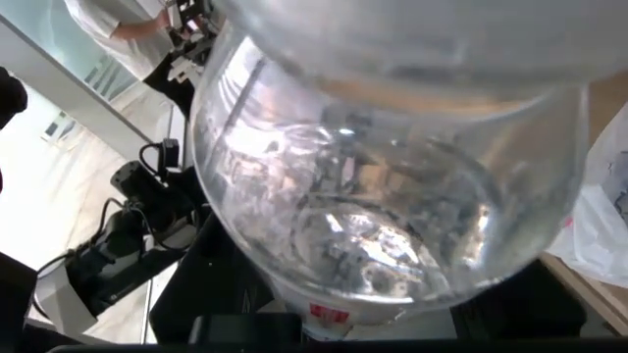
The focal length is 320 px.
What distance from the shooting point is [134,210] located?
1.929ft

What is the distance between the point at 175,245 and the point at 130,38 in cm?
286.5

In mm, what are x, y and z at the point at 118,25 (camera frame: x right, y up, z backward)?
(-1610, 1238, -2668)

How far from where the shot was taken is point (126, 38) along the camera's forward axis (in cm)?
277.2

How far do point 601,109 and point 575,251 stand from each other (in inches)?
13.95

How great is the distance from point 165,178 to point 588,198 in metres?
0.64

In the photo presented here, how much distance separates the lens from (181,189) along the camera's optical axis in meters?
0.61

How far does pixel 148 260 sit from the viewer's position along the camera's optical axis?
1.991 feet

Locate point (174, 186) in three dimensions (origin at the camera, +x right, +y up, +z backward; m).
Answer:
(-0.261, -0.026, -0.611)

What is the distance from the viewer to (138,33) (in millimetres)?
2800

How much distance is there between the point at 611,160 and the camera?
1.409ft

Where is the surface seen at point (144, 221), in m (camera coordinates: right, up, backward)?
(-0.306, -0.089, -0.588)

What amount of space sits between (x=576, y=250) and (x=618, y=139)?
0.22 meters

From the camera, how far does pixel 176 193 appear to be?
2.003ft

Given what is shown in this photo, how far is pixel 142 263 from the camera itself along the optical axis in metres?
0.60

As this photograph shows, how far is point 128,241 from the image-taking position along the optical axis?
23.08 inches
